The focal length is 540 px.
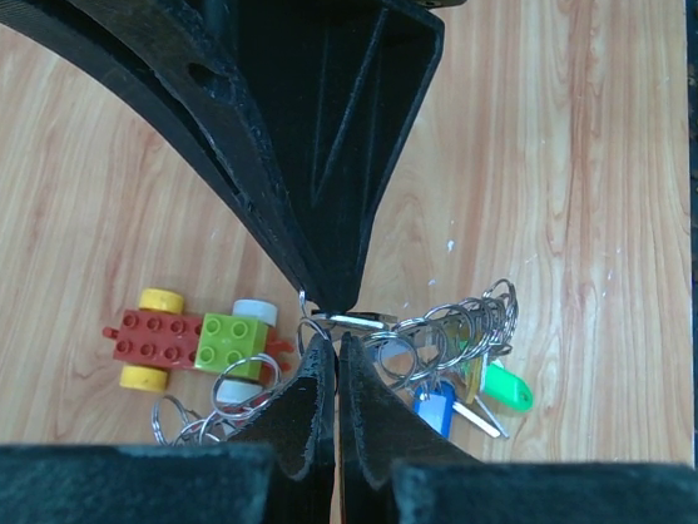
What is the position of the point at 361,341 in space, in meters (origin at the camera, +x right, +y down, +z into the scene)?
(0.003, 0.022, 0.150)

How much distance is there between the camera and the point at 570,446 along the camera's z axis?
292mm

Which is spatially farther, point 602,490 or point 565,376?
point 565,376

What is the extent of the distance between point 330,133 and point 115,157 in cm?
33.1

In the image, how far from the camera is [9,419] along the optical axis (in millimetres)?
356

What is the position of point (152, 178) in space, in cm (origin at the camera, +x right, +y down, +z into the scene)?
(-14.4, -6.1, 39.6)

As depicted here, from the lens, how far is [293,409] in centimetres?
9.2

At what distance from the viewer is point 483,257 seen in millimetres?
334

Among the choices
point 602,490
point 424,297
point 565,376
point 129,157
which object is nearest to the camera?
point 602,490

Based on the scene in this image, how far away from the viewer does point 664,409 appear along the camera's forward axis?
290 mm

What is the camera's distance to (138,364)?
0.324m

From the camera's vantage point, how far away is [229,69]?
9.4 centimetres

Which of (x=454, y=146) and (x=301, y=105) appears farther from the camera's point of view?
(x=454, y=146)

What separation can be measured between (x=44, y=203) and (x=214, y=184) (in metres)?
0.339

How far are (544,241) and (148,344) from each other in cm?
24.6

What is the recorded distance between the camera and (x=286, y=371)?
1.090 feet

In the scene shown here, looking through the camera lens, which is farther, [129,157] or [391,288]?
[129,157]

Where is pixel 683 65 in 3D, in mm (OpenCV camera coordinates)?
(215, -126, 351)

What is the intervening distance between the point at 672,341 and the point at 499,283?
103 mm

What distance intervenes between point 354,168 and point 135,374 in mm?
239

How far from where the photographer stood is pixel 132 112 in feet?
1.374

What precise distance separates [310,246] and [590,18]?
13.28 inches

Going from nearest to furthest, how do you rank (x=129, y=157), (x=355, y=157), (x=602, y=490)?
(x=602, y=490) → (x=355, y=157) → (x=129, y=157)
